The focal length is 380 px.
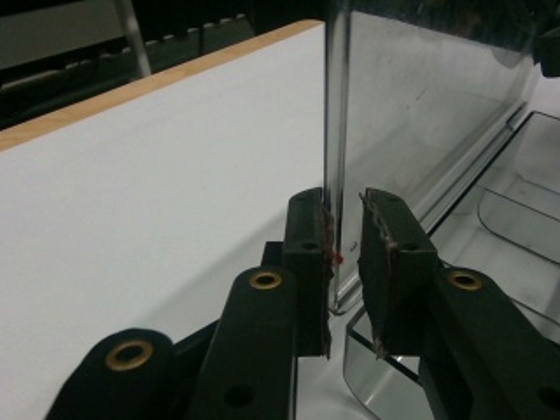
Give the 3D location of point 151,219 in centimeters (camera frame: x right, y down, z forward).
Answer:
(-7.4, 0.6, 22.5)

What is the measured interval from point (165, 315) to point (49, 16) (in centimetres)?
168.9

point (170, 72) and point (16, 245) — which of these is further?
point (170, 72)

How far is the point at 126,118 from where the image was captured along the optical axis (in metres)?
0.313

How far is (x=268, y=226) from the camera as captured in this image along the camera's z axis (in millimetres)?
214

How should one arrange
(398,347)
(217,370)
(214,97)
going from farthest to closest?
(214,97) → (398,347) → (217,370)

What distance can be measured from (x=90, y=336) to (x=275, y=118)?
0.200m

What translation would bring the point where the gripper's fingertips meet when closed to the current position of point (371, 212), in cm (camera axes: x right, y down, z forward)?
(0.4, -0.7, -2.3)

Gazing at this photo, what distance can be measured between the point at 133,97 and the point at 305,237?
316 mm

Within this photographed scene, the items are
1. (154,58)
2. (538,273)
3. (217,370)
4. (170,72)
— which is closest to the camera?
(217,370)

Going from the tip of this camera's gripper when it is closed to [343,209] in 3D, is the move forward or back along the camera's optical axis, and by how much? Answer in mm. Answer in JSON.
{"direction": "back", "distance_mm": 19}

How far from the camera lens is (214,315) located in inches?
6.88

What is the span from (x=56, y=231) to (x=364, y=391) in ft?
0.610

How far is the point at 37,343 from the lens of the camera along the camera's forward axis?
0.561 feet

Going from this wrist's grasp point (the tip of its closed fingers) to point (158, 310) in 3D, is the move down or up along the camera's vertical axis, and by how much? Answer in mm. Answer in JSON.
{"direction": "down", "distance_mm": 39}

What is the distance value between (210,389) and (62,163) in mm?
268

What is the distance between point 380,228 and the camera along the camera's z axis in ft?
0.272

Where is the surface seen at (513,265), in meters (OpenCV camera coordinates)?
(0.118, 0.028, 0.183)

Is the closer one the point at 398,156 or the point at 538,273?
the point at 398,156

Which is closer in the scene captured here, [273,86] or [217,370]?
[217,370]

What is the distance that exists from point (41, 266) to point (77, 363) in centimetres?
6.6

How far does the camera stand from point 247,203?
0.229 metres

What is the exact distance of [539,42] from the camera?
0.179 m

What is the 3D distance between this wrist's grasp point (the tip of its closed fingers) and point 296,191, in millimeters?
125

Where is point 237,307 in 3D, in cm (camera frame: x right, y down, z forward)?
(-0.7, 1.6, 6.4)

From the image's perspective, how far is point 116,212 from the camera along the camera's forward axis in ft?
0.757

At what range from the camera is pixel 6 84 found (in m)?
1.753
